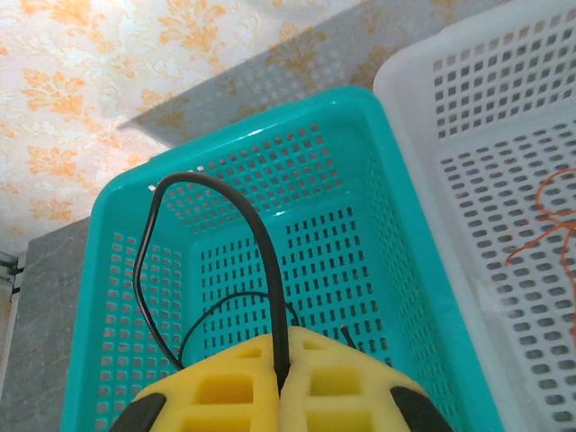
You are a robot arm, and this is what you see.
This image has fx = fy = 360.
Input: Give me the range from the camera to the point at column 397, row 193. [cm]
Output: 21.6 cm
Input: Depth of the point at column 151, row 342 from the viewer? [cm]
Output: 30.5 cm
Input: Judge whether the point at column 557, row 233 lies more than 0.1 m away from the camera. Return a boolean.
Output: true
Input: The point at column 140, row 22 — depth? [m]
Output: 0.280 m
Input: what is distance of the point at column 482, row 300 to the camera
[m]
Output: 0.265 m
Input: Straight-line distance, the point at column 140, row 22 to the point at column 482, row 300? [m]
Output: 0.343 m
